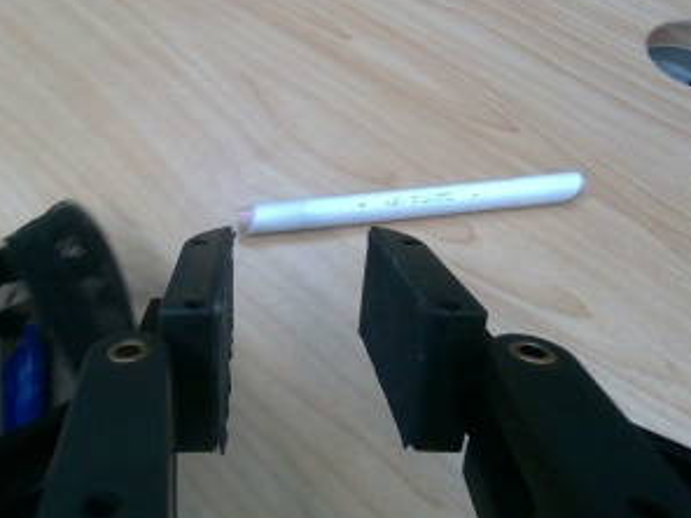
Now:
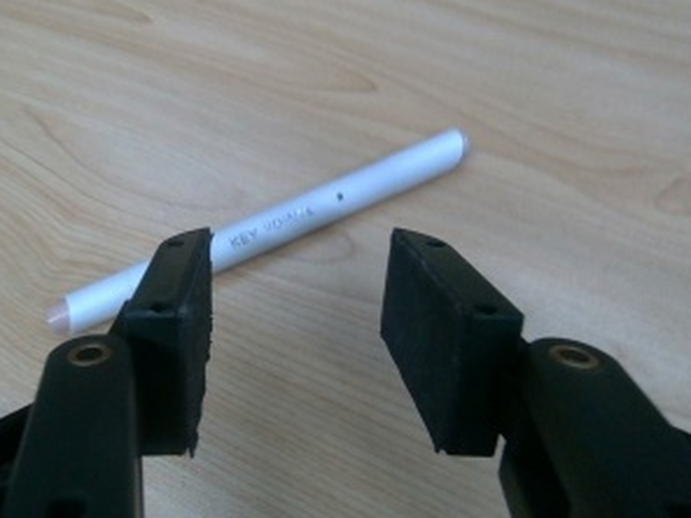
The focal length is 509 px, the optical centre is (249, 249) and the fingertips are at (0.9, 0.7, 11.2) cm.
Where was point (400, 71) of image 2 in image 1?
[539, 123]
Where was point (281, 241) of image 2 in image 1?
[418, 215]
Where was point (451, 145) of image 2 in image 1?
[568, 185]
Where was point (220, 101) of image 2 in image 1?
[392, 108]
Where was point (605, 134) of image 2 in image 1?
out of view
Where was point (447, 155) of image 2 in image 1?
[562, 190]
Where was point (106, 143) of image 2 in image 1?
[298, 114]
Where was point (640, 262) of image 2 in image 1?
out of view
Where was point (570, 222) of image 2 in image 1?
[654, 267]
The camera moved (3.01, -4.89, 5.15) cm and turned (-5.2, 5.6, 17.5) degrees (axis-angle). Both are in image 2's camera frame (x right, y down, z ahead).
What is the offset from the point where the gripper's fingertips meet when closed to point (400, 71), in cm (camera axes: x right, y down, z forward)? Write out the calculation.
Match in image 1: (539, 123)
Lens distortion: small
With the camera's turn undone = (539, 123) rotated by (5.2, -5.6, -17.5) degrees = (429, 6)
Parallax in y = 6 - 71 = -65 px
Pixels from centre = 6 - 249 = -243 px
Depth = (focal length * move down - pixels from centre * move ahead) / parallax = (509 * (-4.89) - (-243) * 5.15) / (-65) = (-2489.01 - (-1251.45)) / (-65) = -1237.56 / (-65) = 19.0 cm
Right of the camera = (x - centre x) * depth / focal length = (400 - 249) * 19.0 / 509 = 5.6 cm
Down from the camera = (y - centre y) * depth / focal length = (71 - 249) * 19.0 / 509 = -6.6 cm
Offset = (right, down, depth) - fingertips = (5.6, -6.6, 19.0) - (0.9, 0.7, 11.2) = (4.7, -7.3, 7.8) cm
Between the fingers? no
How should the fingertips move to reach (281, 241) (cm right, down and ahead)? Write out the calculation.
Match in image 1: (418, 215)
Lens distortion: small
With the camera's turn undone = (418, 215) rotated by (5.2, -5.6, -17.5) degrees = (342, 129)
Parallax in y = 129 - 241 = -112 px
Pixels from centre = 129 - 249 = -120 px
Depth = (focal length * move down - pixels from centre * move ahead) / parallax = (509 * (-4.89) - (-120) * 5.15) / (-112) = (-2489.01 - (-618)) / (-112) = -1871.01 / (-112) = 16.7 cm
Right of the camera = (x - centre x) * depth / focal length = (281 - 249) * 16.7 / 509 = 1.0 cm
Down from the camera = (y - centre y) * depth / focal length = (241 - 249) * 16.7 / 509 = -0.3 cm
Offset = (right, down, depth) - fingertips = (1.0, -0.3, 16.7) - (0.9, 0.7, 11.2) = (0.1, -1.0, 5.5) cm
Between the fingers? no
